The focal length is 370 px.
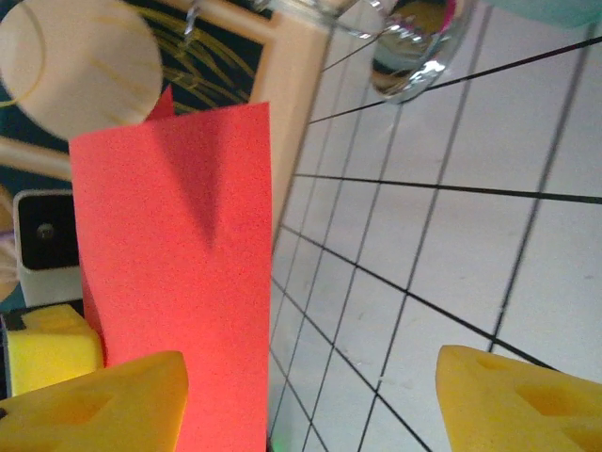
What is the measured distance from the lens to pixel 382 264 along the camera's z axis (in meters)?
0.39

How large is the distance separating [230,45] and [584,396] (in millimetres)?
767

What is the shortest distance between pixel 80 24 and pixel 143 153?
668 mm

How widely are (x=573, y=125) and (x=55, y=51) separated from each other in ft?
2.43

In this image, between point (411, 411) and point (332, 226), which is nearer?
point (411, 411)

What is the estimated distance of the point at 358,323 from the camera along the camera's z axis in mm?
404

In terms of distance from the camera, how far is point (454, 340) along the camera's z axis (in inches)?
11.02

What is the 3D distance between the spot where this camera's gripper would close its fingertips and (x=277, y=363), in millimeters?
525

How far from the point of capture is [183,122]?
0.12 meters

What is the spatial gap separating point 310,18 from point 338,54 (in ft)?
0.47

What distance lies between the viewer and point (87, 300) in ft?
0.49

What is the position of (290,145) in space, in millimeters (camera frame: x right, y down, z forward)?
(-21, -173, 762)

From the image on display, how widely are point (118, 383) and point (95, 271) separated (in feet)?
0.29

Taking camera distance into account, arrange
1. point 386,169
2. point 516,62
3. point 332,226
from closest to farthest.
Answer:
point 516,62, point 386,169, point 332,226

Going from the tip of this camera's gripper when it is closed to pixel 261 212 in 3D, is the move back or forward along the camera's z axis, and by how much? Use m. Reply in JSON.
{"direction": "forward", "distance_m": 0.032}

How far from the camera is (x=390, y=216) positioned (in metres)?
0.39

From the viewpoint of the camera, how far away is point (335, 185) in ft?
1.77

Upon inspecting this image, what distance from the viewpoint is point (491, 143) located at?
289 mm

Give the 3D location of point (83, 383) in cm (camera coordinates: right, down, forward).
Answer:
(-4.3, 3.1, 7.3)

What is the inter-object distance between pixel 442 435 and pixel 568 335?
0.396ft

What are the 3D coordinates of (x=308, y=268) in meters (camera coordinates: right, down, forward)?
(0.011, 0.059, 0.563)

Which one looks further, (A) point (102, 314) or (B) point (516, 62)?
(B) point (516, 62)

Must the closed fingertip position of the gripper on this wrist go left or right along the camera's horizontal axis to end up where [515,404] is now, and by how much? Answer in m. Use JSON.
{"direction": "right", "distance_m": 0.034}

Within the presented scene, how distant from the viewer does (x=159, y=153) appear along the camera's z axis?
0.424 ft

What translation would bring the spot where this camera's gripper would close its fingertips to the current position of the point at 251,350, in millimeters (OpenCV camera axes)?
(-20, 9, 42)

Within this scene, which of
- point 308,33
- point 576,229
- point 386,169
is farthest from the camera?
point 308,33

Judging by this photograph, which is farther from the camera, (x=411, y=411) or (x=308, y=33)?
(x=308, y=33)
